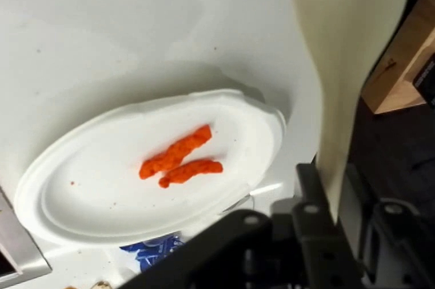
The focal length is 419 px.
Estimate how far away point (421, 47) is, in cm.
35.0
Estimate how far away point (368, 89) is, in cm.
41.0
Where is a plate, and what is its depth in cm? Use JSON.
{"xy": [98, 209], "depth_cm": 25.3}
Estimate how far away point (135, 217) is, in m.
0.277
